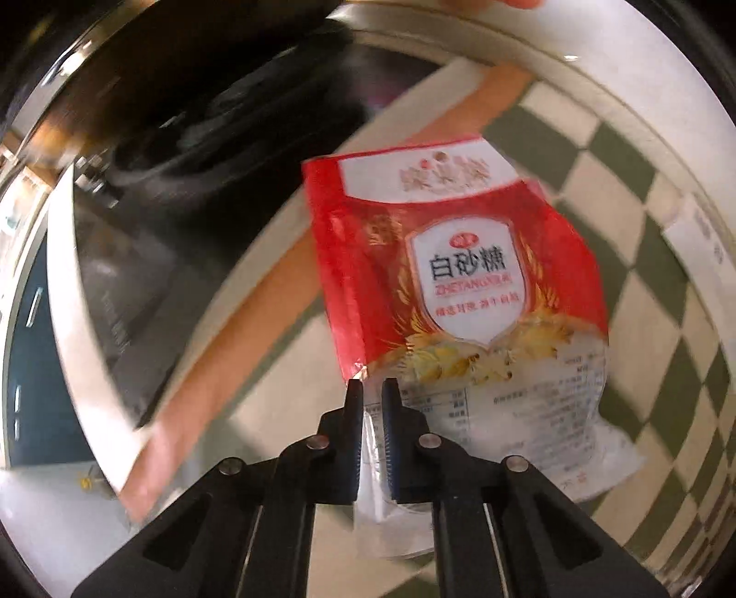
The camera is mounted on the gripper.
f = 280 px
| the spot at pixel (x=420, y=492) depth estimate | 6.5cm. |
